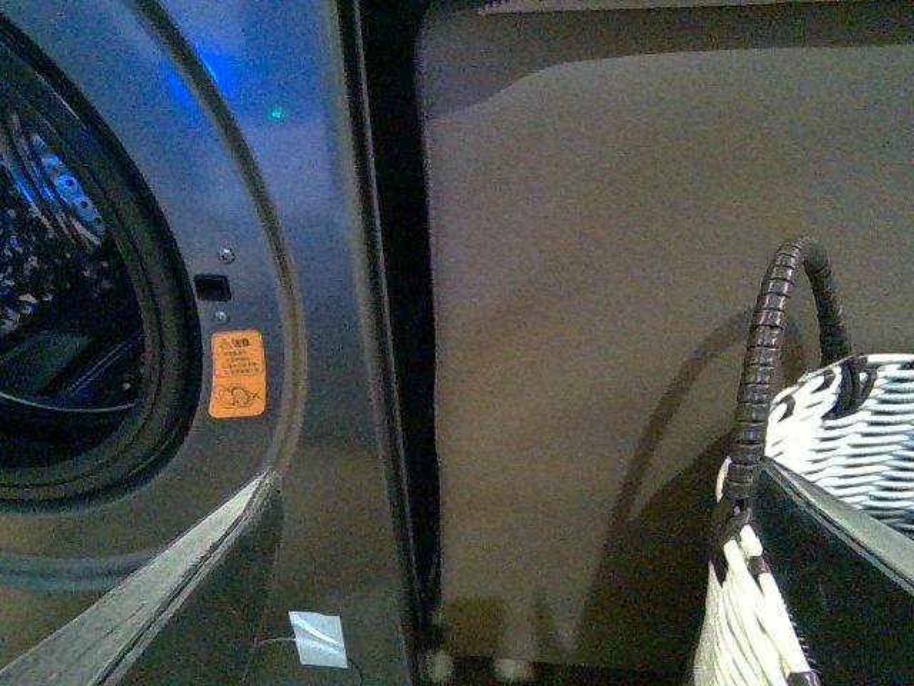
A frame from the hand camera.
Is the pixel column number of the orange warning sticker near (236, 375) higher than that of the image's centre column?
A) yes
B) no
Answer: B
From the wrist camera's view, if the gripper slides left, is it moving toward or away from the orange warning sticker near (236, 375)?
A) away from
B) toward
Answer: B
